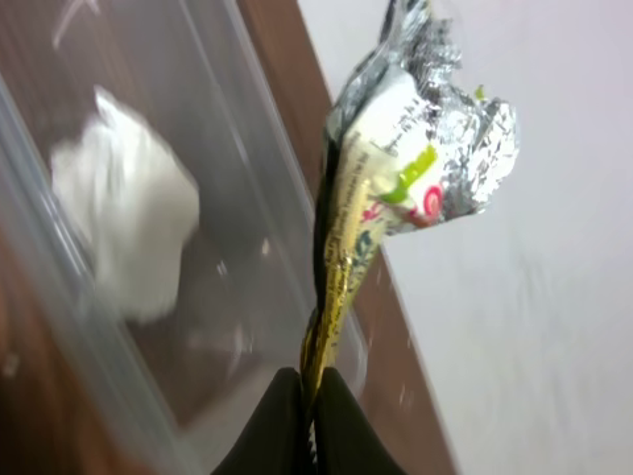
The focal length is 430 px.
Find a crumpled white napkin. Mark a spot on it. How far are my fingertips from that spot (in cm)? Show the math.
Where the fingertips would meet: at (303, 391), depth: about 9.5 cm
Crumpled white napkin: at (127, 203), depth: about 24.6 cm
Forward = object depth - fingertip depth = 24.6 - 9.5 = 15.1 cm
Right of the fingertips: about -10.3 cm
Down from the fingertips: about -5.4 cm
Total distance = sqrt(forward^2 + right^2 + down^2) = sqrt(15.1^2 + (-10.3)^2 + (-5.4)^2) = 19.1 cm
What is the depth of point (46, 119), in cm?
23.6
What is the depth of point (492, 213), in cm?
40.2
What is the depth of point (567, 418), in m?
0.43
